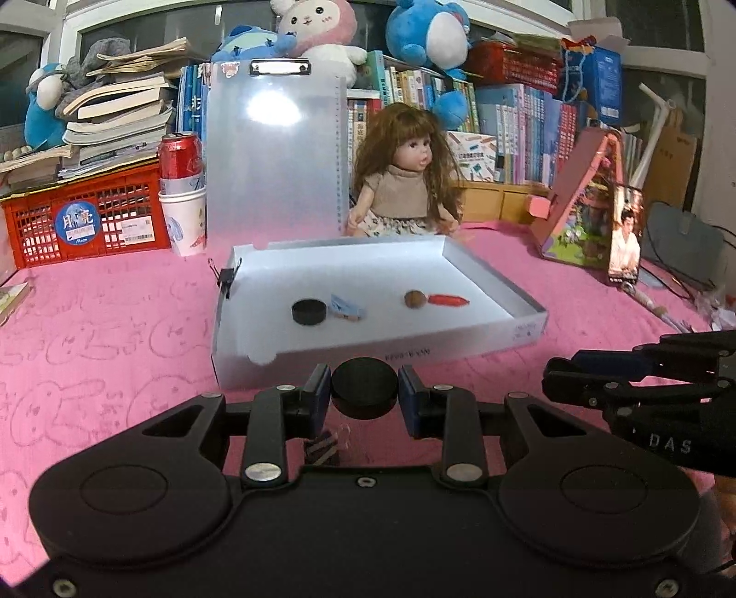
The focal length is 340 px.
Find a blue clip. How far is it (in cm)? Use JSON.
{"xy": [345, 307], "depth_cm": 33.7}
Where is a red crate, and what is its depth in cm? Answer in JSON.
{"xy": [88, 216], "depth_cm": 43.6}
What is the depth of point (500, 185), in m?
0.648
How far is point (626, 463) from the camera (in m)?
0.050
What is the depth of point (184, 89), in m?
0.419
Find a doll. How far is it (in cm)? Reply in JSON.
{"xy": [405, 184], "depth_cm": 52.8}
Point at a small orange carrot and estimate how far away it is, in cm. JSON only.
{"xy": [449, 300], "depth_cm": 36.7}
